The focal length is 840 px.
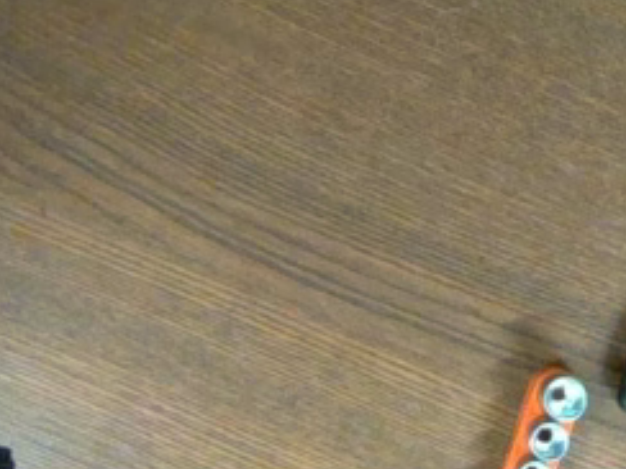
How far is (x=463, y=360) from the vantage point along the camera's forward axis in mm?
317

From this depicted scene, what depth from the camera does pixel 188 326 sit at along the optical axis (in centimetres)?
32.8

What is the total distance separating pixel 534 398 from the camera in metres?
0.31

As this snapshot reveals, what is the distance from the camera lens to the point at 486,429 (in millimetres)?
315

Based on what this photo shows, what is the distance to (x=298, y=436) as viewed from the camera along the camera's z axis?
323mm

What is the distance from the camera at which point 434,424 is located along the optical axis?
12.49 inches

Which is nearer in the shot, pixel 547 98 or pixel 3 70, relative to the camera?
pixel 547 98

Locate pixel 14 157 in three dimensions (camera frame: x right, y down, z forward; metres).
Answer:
(-0.113, -0.030, 0.337)

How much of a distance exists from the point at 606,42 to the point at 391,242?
0.381 ft

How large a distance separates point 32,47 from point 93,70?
26mm

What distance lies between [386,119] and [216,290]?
93 millimetres

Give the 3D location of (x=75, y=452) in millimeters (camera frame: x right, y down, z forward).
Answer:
(-87, 82, 331)

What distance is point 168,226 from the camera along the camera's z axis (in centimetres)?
33.0

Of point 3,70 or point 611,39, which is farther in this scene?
point 3,70

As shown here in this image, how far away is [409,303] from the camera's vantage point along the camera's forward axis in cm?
32.0

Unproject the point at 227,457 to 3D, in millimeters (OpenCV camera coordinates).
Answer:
(-31, 84, 325)

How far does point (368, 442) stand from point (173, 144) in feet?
0.45

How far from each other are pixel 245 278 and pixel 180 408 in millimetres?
55

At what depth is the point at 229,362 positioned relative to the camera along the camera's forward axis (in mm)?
326

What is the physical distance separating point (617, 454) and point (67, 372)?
0.21 metres
